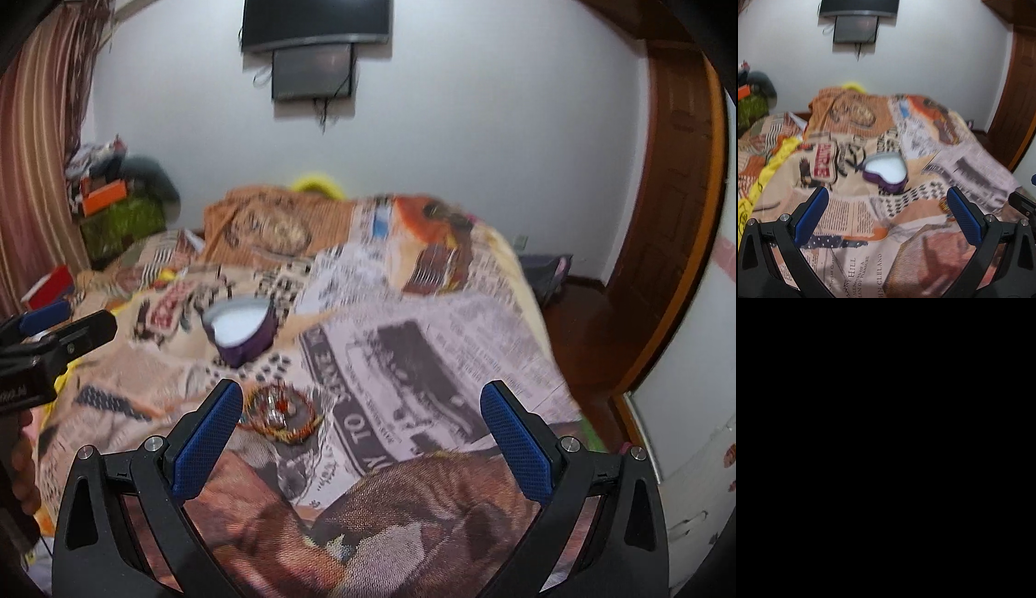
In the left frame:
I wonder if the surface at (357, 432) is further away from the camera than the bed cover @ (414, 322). no
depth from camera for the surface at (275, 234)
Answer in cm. Looks like 64.2 centimeters.
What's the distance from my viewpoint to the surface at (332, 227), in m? 0.731 meters from the camera.
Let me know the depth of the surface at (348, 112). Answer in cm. About 115.9 centimeters.
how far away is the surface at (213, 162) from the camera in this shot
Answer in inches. Estimated at 51.6 inches.
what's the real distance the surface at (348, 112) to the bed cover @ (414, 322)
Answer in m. roughly 1.264 meters
